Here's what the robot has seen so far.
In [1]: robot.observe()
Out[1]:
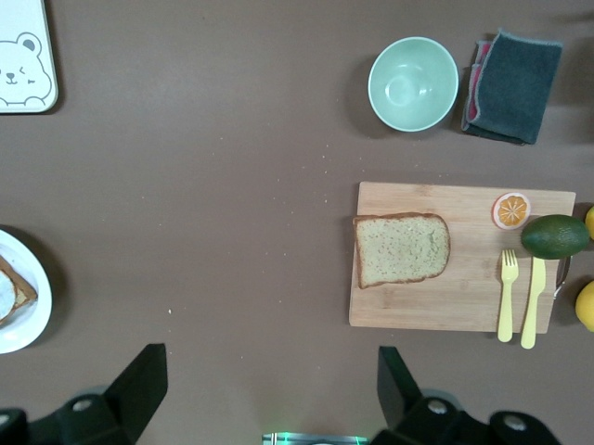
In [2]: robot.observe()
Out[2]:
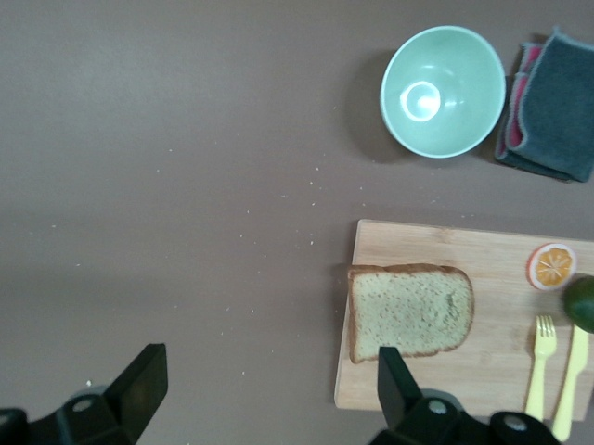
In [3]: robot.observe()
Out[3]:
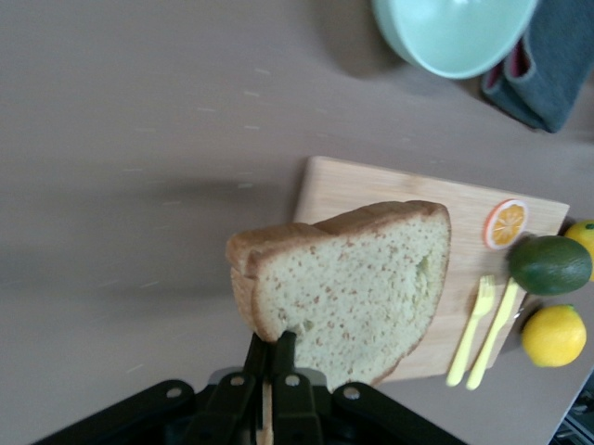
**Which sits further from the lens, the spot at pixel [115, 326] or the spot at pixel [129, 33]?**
The spot at pixel [115, 326] is further away.

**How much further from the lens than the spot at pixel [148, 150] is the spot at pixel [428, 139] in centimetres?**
The spot at pixel [428, 139] is 7.8 centimetres farther back.

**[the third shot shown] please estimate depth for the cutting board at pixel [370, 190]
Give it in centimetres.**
I'd estimate 30.8 centimetres.

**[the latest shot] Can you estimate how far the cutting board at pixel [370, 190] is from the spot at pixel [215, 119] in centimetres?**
roughly 13.9 centimetres

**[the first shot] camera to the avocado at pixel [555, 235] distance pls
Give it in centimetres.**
Estimated at 49.6 centimetres.

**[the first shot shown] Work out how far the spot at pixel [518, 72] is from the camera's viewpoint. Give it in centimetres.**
Looks like 50.4 centimetres.

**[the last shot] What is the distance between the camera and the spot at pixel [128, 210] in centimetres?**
25.8 centimetres from the camera.

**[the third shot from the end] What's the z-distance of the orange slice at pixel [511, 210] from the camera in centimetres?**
Roughly 54.2 centimetres.

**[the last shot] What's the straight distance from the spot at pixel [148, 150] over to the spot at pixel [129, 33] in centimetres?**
About 7.2 centimetres, straight-line.

